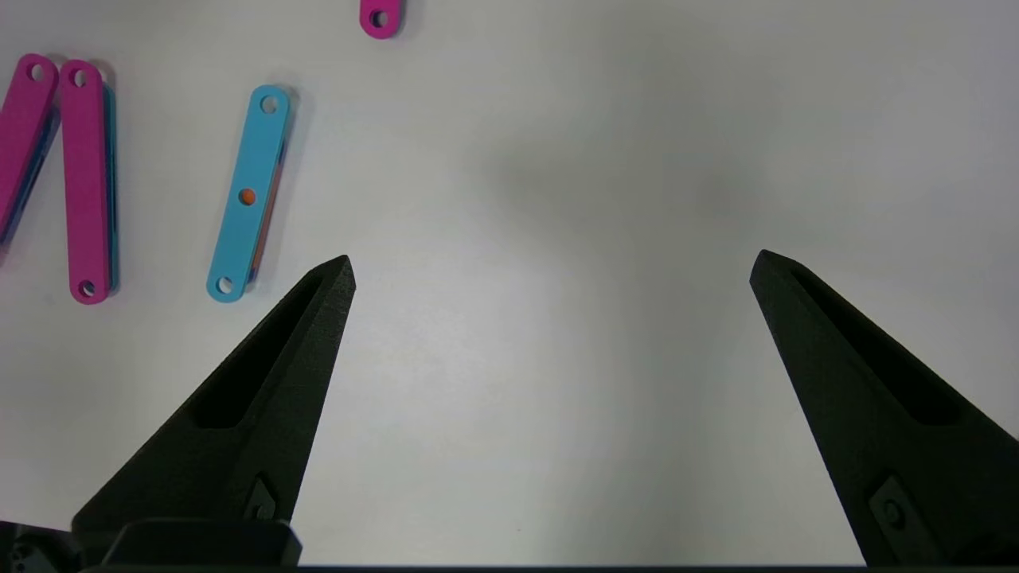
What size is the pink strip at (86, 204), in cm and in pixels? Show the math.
Physical span ≈ 12.9 cm
Endpoints: (80, 60), (91, 303)
Span in the image = √((91 − 80)² + (303 − 60)²) = 243 px
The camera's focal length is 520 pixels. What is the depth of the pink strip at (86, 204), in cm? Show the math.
Distance = focal length × physical span ÷ span in the image = 520 × 12.9 ÷ 243 = 27.6 cm
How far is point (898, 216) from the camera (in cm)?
28.8
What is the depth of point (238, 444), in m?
0.073
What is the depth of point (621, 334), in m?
0.298
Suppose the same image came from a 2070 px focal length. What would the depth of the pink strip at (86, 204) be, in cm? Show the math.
Distance = focal length × physical span ÷ span in the image = 2070 × 12.9 ÷ 243 = 109.9 cm
